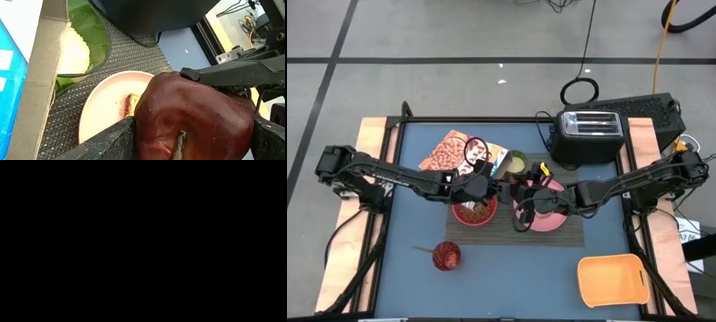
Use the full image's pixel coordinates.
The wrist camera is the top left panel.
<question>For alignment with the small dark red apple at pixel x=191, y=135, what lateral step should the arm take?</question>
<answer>left 0.2 cm</answer>
